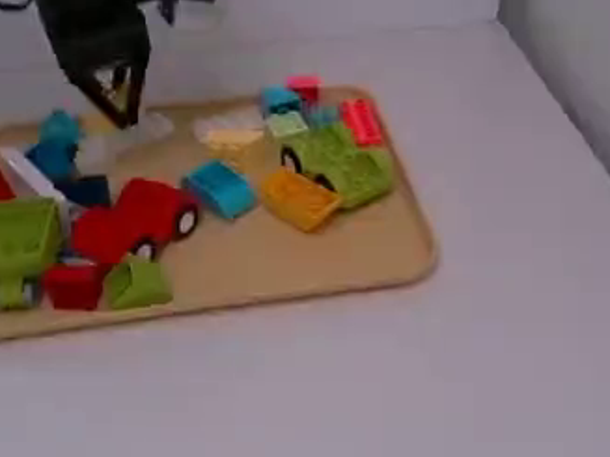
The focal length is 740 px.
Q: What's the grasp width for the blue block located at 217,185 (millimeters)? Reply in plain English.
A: Just about 38 mm.
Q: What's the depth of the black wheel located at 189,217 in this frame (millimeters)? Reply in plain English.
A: 571 mm or so.
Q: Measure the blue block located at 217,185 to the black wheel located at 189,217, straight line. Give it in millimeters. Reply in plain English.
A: Looks like 37 mm.
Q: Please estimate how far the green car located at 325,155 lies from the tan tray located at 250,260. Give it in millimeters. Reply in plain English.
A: That's roughly 117 mm.
